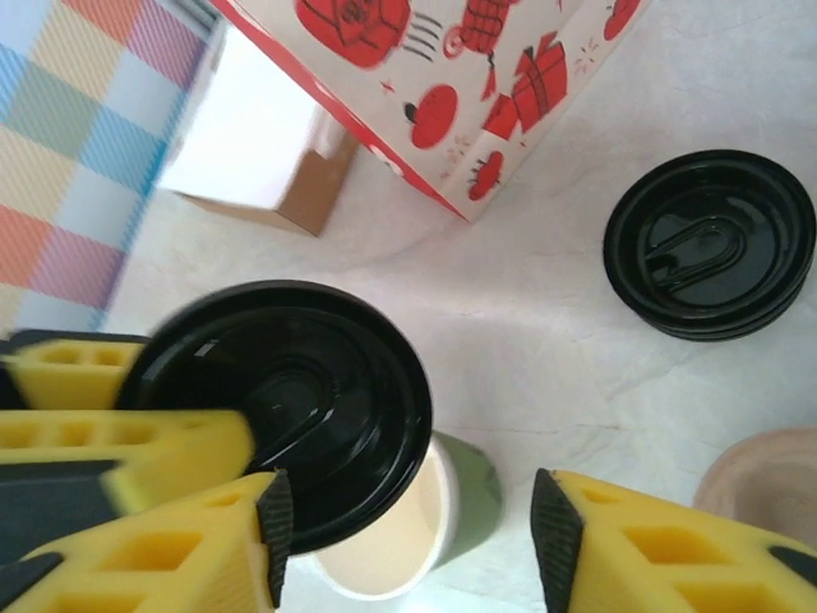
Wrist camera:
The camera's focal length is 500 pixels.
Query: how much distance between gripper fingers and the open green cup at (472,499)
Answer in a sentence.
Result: I estimate 169 mm.
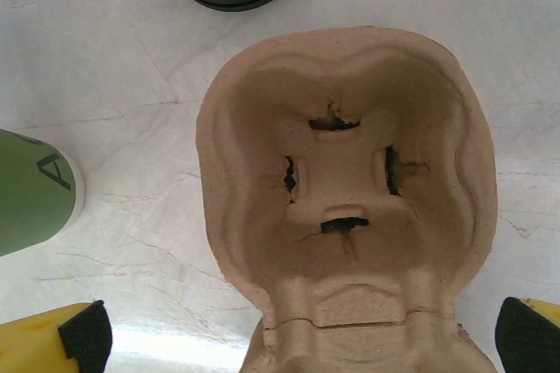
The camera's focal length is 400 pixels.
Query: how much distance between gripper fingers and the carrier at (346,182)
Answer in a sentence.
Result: I estimate 97 mm.
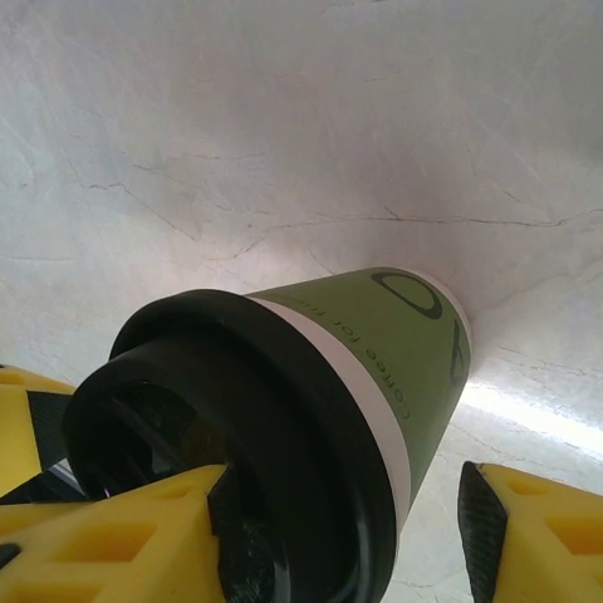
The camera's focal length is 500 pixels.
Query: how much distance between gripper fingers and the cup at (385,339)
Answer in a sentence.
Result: I estimate 43 mm.
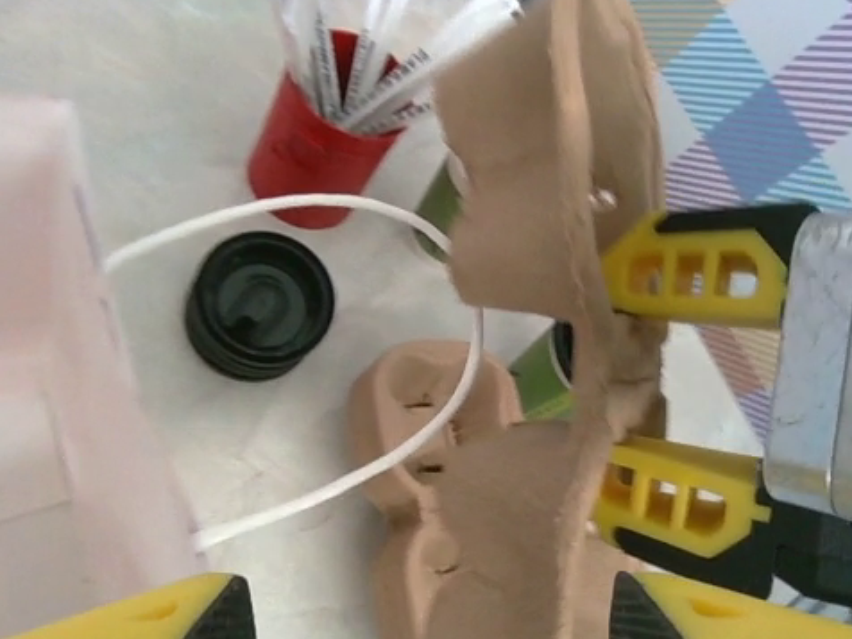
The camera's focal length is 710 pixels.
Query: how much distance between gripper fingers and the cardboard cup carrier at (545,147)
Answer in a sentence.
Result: I estimate 100 mm.
